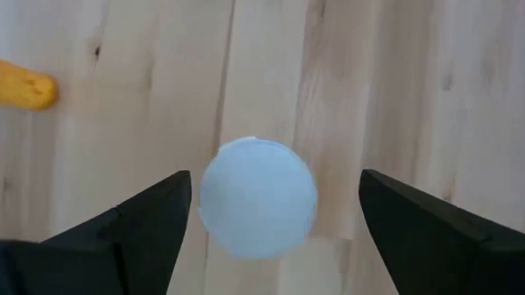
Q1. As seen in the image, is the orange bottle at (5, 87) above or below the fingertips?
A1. above

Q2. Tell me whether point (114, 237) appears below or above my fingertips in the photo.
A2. below

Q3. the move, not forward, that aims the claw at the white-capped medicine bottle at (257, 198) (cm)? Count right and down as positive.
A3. -0.8, +0.6

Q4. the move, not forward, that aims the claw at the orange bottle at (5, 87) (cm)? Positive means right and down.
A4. -12.3, -2.8

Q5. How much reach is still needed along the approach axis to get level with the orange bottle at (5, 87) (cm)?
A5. 3.6

